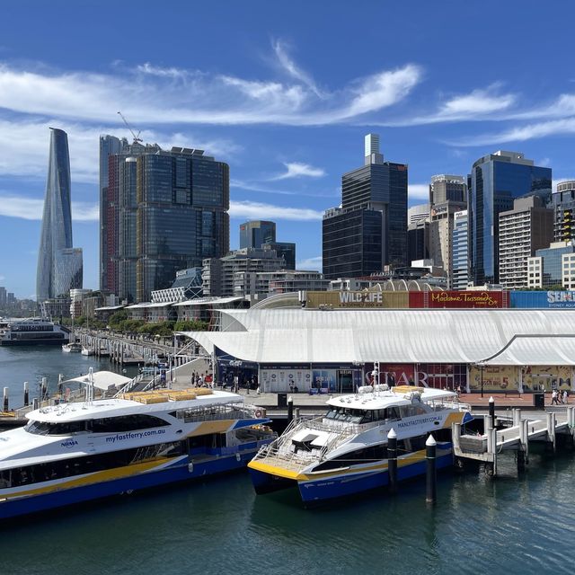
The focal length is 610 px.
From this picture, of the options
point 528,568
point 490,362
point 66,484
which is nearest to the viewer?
point 528,568

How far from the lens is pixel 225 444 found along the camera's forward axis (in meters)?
42.2

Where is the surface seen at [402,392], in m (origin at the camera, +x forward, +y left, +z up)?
(43.56, -8.15, -7.44)

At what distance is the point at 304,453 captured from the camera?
36594mm

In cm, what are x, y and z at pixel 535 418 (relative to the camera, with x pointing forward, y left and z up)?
(4919, -1994, -1050)

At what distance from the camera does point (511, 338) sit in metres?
62.0

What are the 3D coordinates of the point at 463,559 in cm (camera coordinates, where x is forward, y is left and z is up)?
(2903, -832, -1288)

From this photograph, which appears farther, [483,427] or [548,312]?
[548,312]

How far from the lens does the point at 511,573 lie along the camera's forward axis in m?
27.5

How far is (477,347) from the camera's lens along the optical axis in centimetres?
6072

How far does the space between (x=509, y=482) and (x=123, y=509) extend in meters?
24.1

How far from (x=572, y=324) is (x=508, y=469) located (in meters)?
28.9

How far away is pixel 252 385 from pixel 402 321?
17.4m

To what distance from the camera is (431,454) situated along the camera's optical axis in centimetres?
3494

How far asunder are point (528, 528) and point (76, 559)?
898 inches

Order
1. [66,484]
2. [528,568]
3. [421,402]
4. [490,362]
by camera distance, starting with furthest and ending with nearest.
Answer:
[490,362] → [421,402] → [66,484] → [528,568]

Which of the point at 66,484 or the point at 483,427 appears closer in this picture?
the point at 66,484

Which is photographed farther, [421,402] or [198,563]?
[421,402]

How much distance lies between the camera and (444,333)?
62.7 meters

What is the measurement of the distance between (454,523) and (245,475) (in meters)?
14.6

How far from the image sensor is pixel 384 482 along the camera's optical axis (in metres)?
37.5

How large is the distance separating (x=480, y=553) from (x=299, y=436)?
12544 mm

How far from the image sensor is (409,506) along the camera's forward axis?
3528cm
